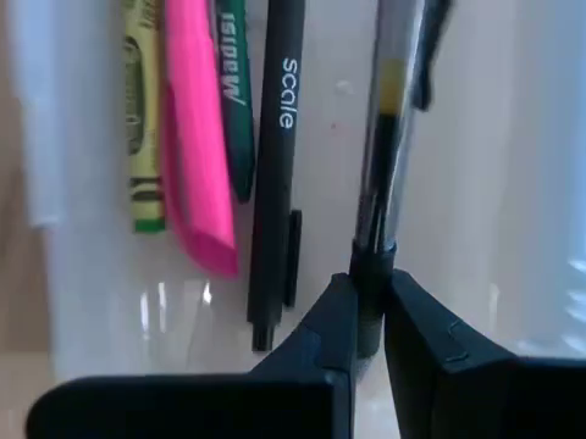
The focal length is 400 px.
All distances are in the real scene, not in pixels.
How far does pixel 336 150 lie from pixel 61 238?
8.1cm

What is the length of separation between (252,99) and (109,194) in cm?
4.7

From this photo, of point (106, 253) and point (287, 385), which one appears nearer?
point (287, 385)

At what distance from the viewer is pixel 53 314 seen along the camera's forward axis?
0.115 meters

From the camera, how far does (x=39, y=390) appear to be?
0.117 m

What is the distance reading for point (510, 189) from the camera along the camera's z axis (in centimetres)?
12.7

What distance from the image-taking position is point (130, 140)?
104 mm

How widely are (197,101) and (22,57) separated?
1.85 inches

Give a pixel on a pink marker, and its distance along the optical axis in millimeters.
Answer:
(200, 159), 102 millimeters

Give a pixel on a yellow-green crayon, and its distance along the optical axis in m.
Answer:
(143, 122), 0.103 m

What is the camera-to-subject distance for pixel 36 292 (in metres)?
0.114

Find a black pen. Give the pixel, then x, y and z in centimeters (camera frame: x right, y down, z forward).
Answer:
(276,171), at (-0.4, -1.3, 10.7)

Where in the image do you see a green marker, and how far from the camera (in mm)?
(233,110), 105 mm

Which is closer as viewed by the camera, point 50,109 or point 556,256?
point 50,109

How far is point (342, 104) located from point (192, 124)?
44mm

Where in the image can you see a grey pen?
(388, 134)

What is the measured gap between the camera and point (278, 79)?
104mm

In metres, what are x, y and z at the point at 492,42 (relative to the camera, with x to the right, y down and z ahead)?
(0.064, -0.057, 0.121)

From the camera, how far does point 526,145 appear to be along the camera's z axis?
12.6cm

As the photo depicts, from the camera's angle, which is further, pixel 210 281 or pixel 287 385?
pixel 210 281

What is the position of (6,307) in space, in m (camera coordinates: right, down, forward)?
(-0.077, 0.024, 0.113)

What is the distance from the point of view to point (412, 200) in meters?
0.124
